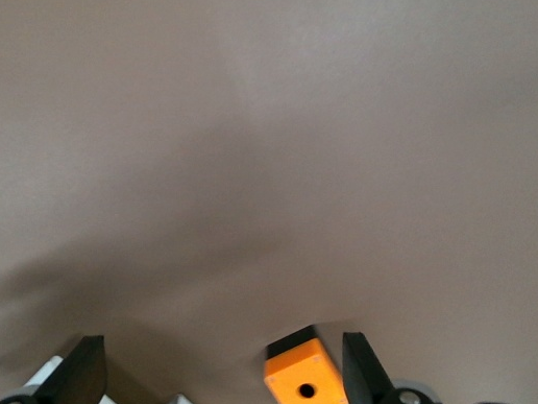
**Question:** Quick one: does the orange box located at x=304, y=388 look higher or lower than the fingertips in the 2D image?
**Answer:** In the 2D image, the orange box located at x=304, y=388 appears lower than the fingertips.

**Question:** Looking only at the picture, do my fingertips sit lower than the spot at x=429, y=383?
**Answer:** No.

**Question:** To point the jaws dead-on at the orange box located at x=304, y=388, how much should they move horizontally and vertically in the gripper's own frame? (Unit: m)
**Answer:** Move the gripper 0.080 m to the right and 0.215 m down.

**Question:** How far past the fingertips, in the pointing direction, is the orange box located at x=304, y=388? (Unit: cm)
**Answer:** 30.1 cm forward.

